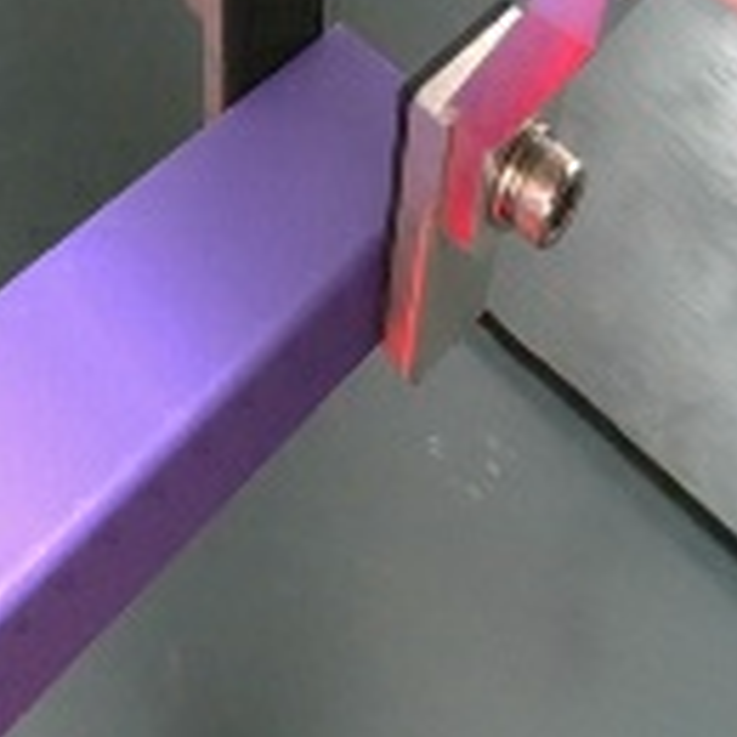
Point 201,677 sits 11.8 inches from the camera.
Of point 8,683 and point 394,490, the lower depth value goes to point 8,683.
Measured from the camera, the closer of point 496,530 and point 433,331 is point 433,331.
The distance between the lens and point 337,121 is 5.5 inches.
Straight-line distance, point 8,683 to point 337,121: 3.1 inches.
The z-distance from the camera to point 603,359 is 14.6 inches.
